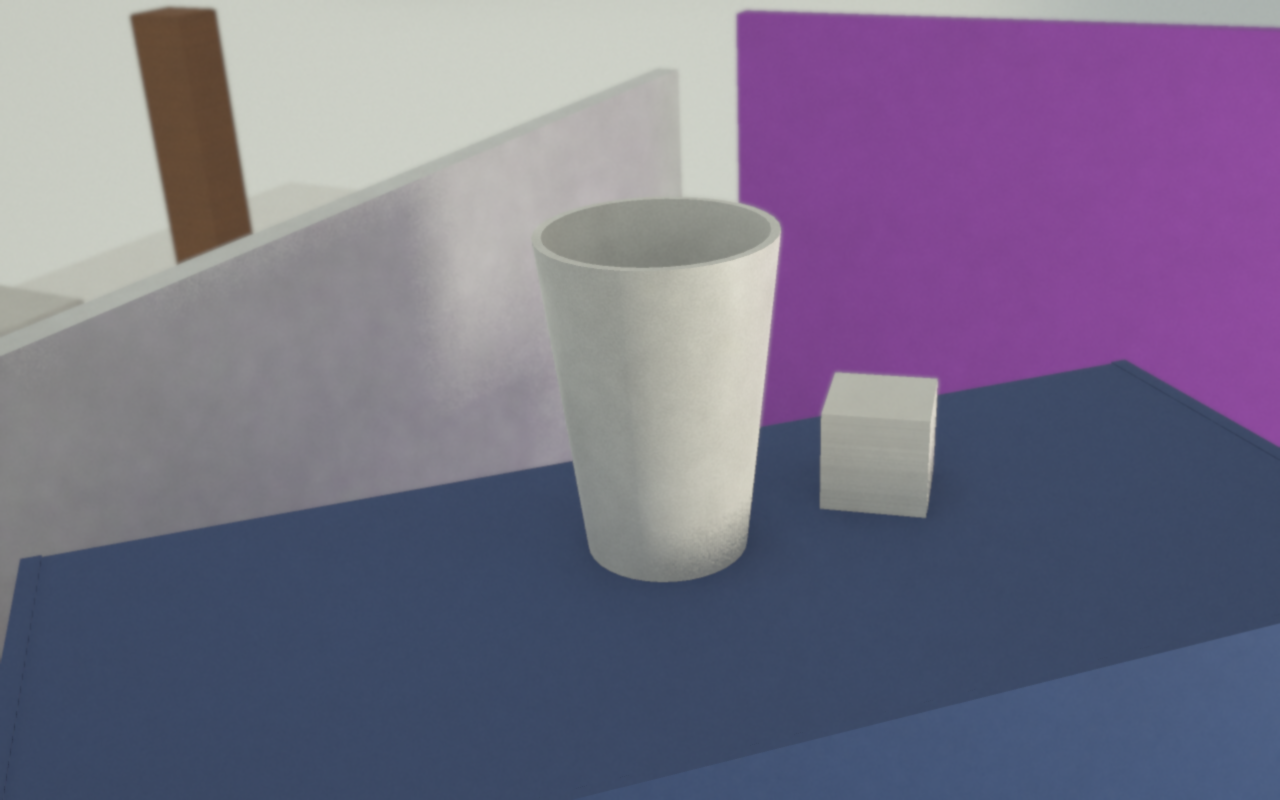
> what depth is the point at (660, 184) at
114.3 centimetres
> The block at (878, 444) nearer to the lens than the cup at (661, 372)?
nope
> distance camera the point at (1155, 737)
41.6 centimetres
